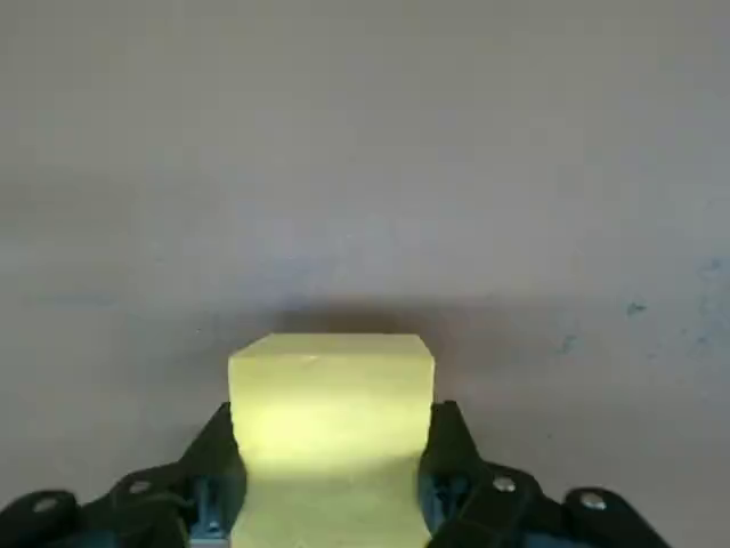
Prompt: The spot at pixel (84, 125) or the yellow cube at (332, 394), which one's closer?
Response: The yellow cube at (332, 394).

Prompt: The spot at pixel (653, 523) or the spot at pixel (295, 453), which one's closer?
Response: The spot at pixel (295, 453).

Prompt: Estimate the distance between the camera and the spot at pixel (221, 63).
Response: Approximately 18.6 centimetres.

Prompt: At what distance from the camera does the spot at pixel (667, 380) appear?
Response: Approximately 18.8 centimetres.

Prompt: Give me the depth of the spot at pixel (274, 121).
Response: Approximately 18.6 centimetres.

